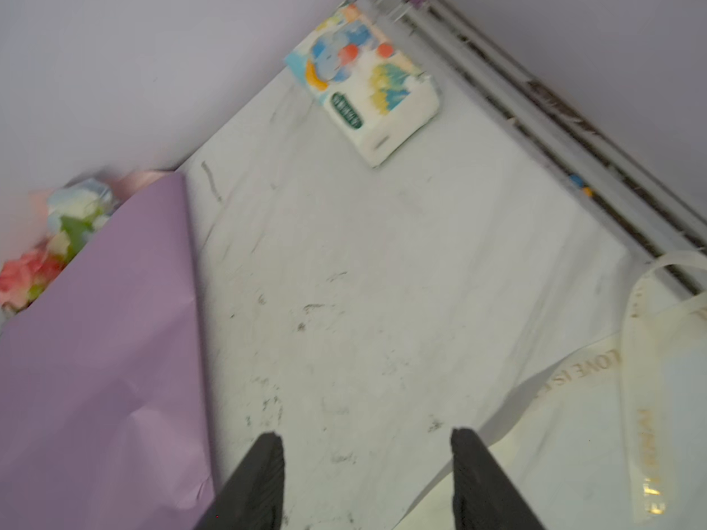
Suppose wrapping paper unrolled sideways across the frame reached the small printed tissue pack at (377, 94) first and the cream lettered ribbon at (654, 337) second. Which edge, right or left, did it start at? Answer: left
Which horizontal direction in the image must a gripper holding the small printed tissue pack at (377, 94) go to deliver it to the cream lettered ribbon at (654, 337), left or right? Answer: right
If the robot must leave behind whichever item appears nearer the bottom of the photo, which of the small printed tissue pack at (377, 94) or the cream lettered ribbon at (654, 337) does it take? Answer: the small printed tissue pack
